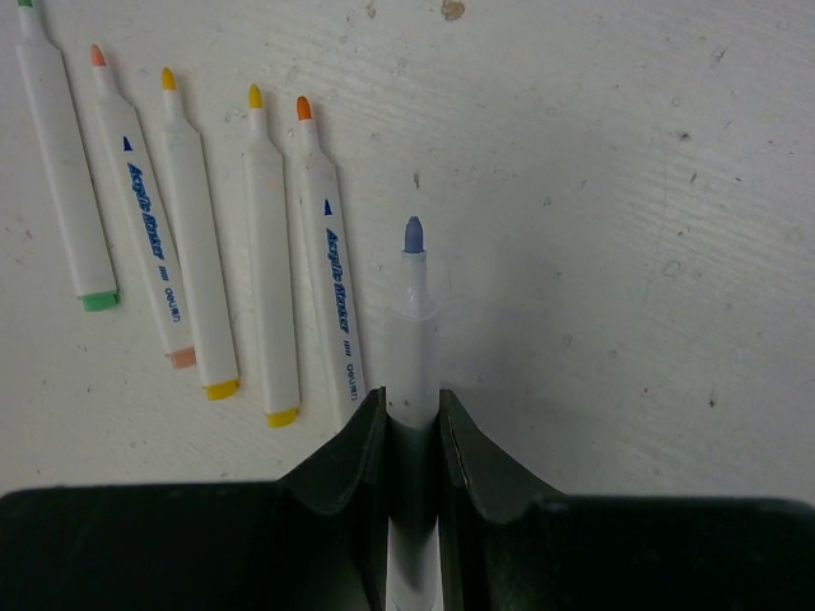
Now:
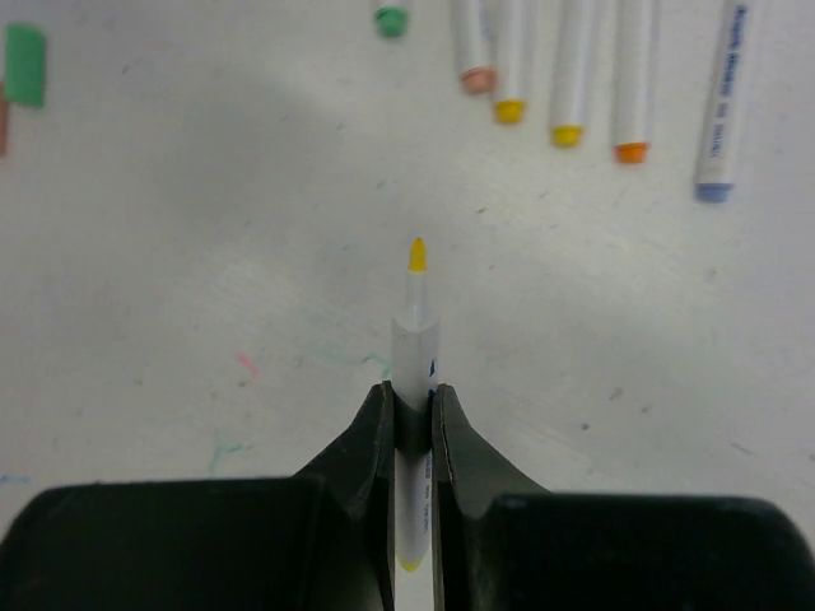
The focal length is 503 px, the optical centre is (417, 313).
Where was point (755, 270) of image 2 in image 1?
hidden
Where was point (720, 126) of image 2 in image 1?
hidden
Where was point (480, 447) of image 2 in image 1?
on the gripper
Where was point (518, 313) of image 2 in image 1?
hidden
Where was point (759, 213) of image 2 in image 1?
hidden
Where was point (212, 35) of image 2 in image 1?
out of view
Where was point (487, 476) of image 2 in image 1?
on the gripper
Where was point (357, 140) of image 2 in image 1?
[105, 404]
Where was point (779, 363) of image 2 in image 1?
out of view
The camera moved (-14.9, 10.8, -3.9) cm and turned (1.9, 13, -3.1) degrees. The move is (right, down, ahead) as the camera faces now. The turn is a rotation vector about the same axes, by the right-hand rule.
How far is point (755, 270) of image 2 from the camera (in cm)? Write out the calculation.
Same point in image 1: hidden, so can't triangulate
Estimated depth ≈ 21.0 cm
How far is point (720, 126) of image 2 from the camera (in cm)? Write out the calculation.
Same point in image 1: hidden, so can't triangulate
Estimated depth ≈ 19.6 cm
